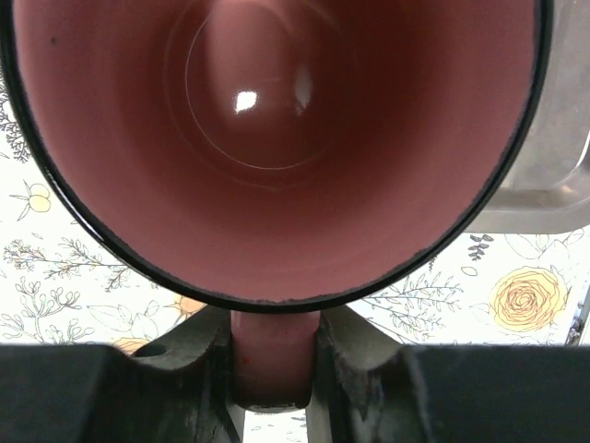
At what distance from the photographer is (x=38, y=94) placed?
0.228 feet

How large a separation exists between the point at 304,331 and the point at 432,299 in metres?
0.133

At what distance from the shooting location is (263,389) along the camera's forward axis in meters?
0.101

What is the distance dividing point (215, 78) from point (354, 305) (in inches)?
5.32

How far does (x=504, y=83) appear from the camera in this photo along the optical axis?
3.06 inches

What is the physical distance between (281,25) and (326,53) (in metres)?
0.018

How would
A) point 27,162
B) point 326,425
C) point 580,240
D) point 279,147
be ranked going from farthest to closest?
1. point 580,240
2. point 27,162
3. point 279,147
4. point 326,425

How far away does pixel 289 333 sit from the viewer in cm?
10.0

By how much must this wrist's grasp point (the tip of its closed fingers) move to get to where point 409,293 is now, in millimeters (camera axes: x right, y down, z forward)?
(68, 18, 63)

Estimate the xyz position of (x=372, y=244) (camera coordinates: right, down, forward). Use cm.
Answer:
(1.7, 0.5, 9.1)

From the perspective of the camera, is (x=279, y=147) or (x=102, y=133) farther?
(x=279, y=147)

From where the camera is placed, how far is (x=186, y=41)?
129 mm

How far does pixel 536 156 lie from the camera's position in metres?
0.190

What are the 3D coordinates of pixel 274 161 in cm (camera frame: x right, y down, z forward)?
(-0.8, -2.2, 14.6)

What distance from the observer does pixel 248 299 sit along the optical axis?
8.2cm

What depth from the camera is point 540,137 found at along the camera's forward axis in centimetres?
18.7

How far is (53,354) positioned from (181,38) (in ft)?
0.386

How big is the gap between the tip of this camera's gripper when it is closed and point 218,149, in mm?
51

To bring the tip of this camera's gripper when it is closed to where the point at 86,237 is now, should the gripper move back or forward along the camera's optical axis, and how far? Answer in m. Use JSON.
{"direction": "forward", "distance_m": 0.050}

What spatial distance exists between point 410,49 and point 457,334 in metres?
0.167

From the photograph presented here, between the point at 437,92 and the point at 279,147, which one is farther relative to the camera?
the point at 279,147

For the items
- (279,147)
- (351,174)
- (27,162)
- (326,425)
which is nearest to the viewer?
(326,425)

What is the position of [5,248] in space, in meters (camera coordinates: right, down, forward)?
(-0.151, 0.014, 0.200)

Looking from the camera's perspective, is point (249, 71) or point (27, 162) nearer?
point (249, 71)

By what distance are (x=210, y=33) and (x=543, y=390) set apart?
135mm

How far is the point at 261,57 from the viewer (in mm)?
137

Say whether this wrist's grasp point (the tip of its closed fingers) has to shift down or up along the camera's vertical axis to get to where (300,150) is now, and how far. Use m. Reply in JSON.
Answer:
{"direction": "up", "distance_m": 0.046}
